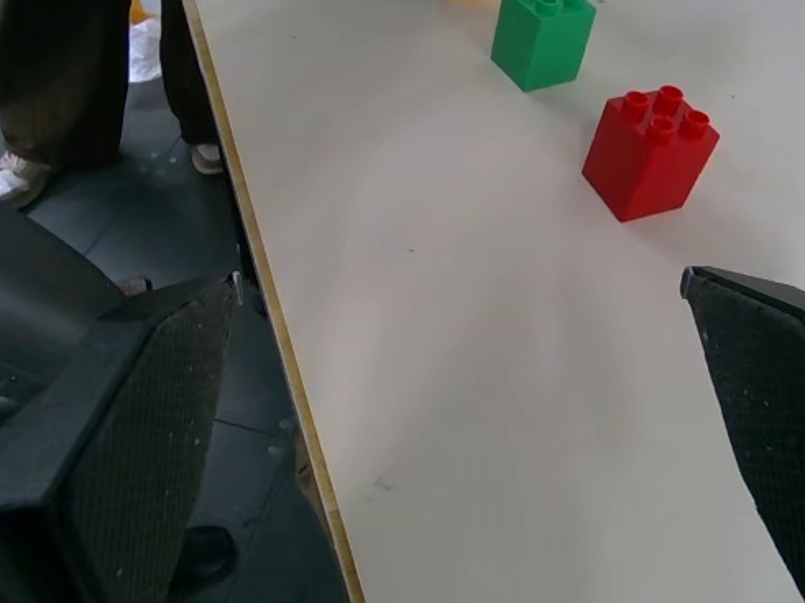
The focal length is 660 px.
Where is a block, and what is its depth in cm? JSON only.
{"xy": [654, 142], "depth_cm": 22.5}
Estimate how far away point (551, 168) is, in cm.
26.4
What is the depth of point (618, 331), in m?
0.212
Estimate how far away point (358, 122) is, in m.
0.272
